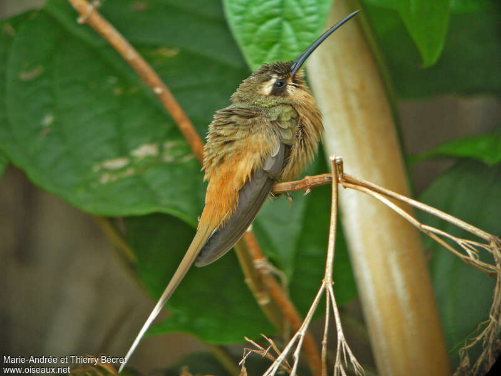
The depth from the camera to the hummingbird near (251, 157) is 25.1 cm.
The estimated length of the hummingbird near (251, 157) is 14.5 cm.
